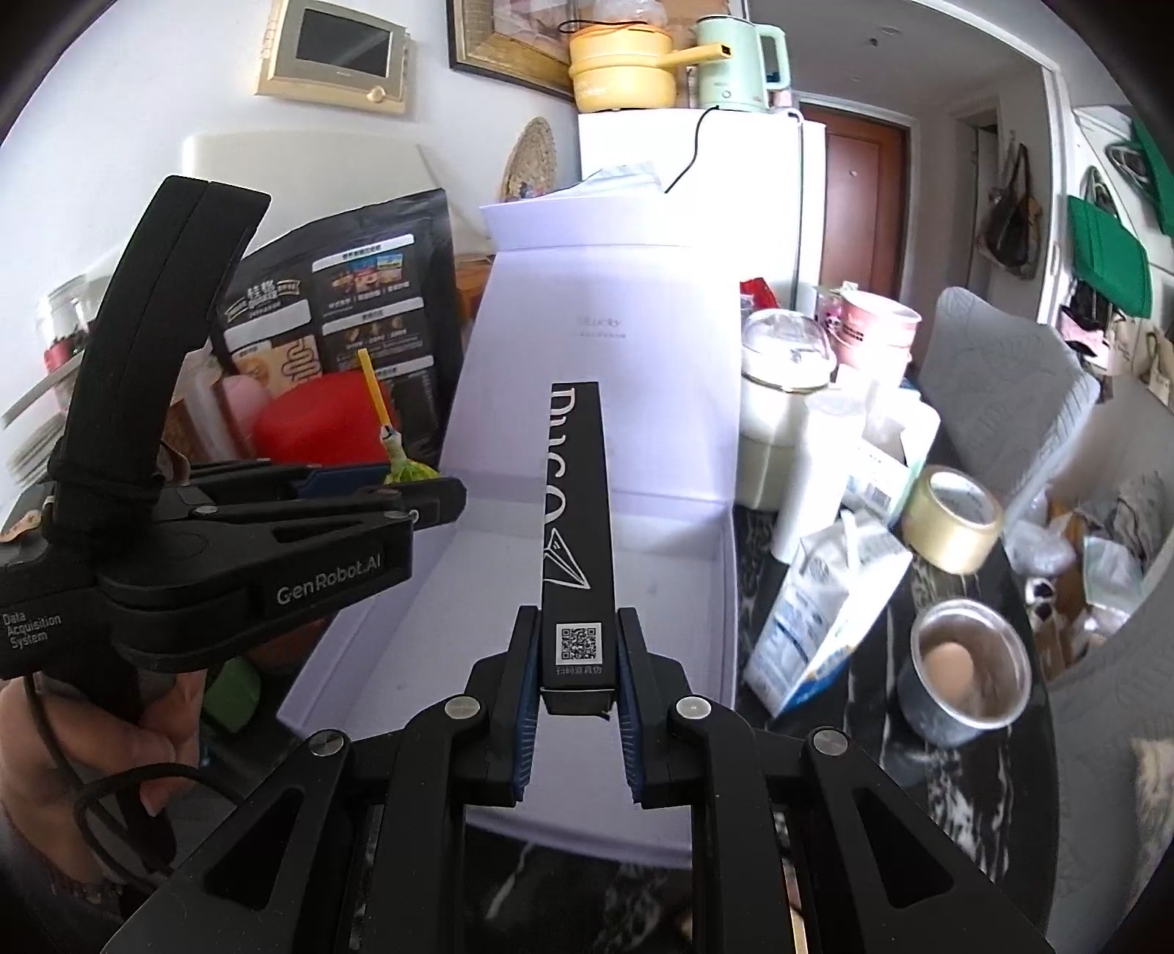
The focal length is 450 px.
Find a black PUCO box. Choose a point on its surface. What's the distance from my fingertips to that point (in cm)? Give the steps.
Where the fingertips would meet: pixel (580, 626), depth ≈ 12.9 cm
Black PUCO box: pixel (576, 544), depth ≈ 12.2 cm
Forward = object depth - fingertip depth = 12.2 - 12.9 = -0.7 cm
Right of the fingertips ≈ -0.1 cm
Down from the fingertips ≈ -2.5 cm
Total distance = sqrt(forward^2 + right^2 + down^2) = sqrt((-0.7)^2 + (-0.1)^2 + (-2.5)^2) = 2.6 cm
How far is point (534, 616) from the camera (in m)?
0.112
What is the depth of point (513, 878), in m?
0.167
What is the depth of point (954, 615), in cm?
21.2
